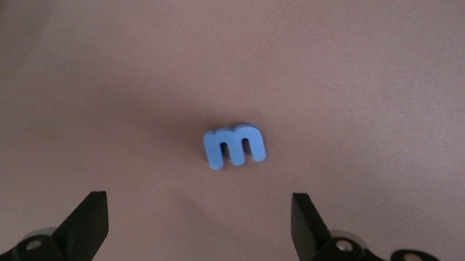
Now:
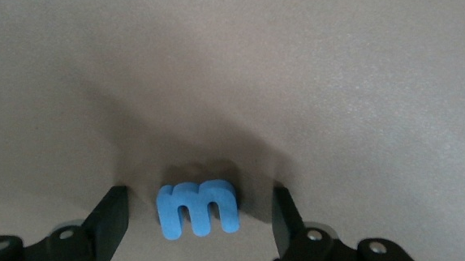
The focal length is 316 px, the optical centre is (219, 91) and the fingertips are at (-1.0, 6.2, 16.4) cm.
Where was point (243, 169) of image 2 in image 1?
[264, 113]
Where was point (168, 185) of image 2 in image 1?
[211, 128]
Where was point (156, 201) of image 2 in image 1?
[203, 140]
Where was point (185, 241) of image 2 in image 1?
[226, 169]
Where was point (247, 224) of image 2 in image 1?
[271, 154]
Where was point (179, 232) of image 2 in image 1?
[222, 162]
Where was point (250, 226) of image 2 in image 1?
[274, 156]
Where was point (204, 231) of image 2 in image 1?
[240, 161]
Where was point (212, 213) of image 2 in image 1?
[245, 147]
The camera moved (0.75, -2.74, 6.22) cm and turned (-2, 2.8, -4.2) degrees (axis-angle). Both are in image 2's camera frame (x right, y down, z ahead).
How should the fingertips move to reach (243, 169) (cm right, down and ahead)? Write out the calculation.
Same point in image 1: (264, 113)
Lens distortion: small
Corrected for the turn = (264, 113) rotated by (2, -2.8, 4.2) degrees = (247, 105)
Shift in y = 105 − 169 = -64 px
Pixels from centre = 105 − 91 = 14 px
Depth = (focal length × move down − pixels from centre × move ahead) ÷ shift = (316 × (-2.74) − 14 × 6.22) ÷ (-64) = (-865.84 − 87.08) ÷ (-64) = -952.92 ÷ (-64) = 14.9 cm
Right of the camera = (x − centre x) × depth ÷ focal length = (243 − 219) × 14.9 ÷ 316 = 1.1 cm
Down from the camera = (y − centre y) × depth ÷ focal length = (169 − 91) × 14.9 ÷ 316 = 3.7 cm
From the fingertips = (right, down, depth) − fingertips = (1.1, 3.7, 14.9) − (-1.0, 6.2, 16.4) = (2.1, -2.5, -1.5) cm
Between the fingers? no
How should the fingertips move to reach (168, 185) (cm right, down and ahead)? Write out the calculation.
Same point in image 1: (211, 128)
Lens distortion: small
Corrected for the turn = (211, 128) rotated by (2, -2.8, 4.2) degrees = (193, 116)
Shift in y = 116 − 185 = -69 px
Pixels from centre = 116 − 91 = 25 px
Depth = (focal length × move down − pixels from centre × move ahead) ÷ shift = (316 × (-2.74) − 25 × 6.22) ÷ (-69) = (-865.84 − 155.5) ÷ (-69) = -1021.34 ÷ (-69) = 14.8 cm
Right of the camera = (x − centre x) × depth ÷ focal length = (168 − 219) × 14.8 ÷ 316 = -2.4 cm
Down from the camera = (y − centre y) × depth ÷ focal length = (185 − 91) × 14.8 ÷ 316 = 4.4 cm
From the fingertips = (right, down, depth) − fingertips = (-2.4, 4.4, 14.8) − (-1.0, 6.2, 16.4) = (-1.4, -1.8, -1.6) cm
Between the fingers? no
